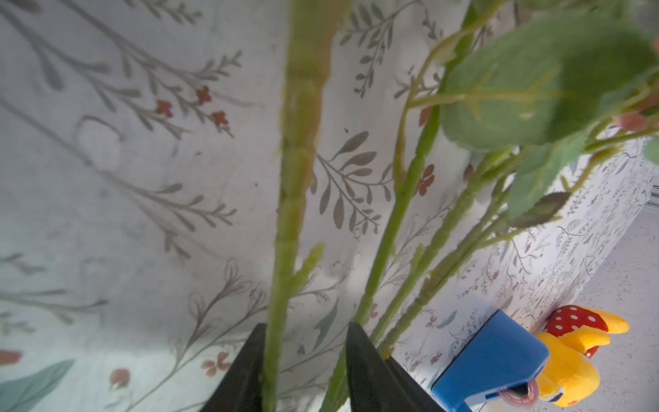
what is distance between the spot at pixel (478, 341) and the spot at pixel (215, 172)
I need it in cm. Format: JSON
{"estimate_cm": 31.0}
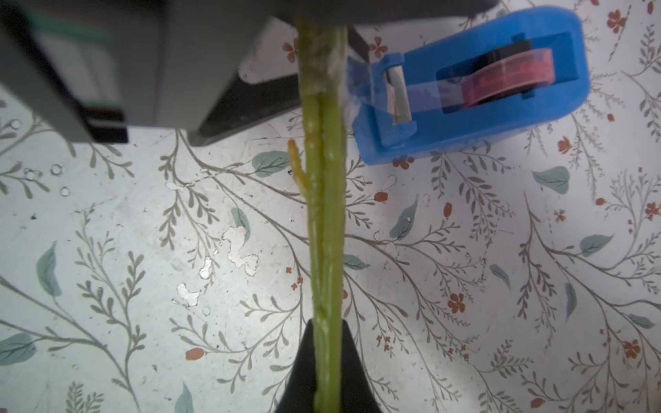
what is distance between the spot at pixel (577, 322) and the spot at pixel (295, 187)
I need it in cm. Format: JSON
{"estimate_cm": 23.8}
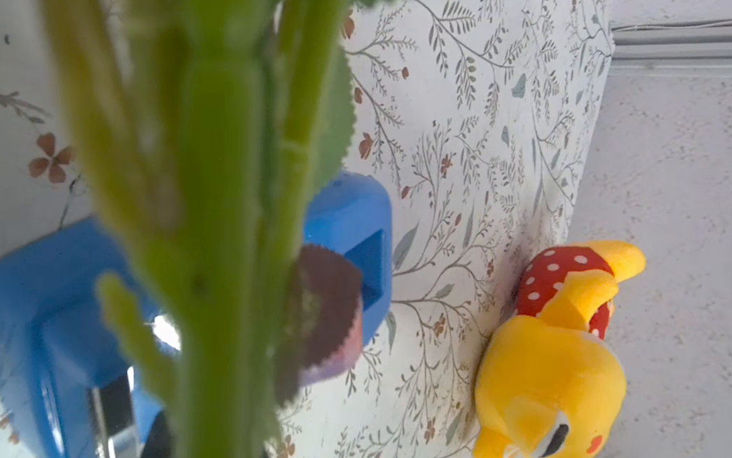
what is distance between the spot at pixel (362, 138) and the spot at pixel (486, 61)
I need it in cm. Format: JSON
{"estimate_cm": 15.0}
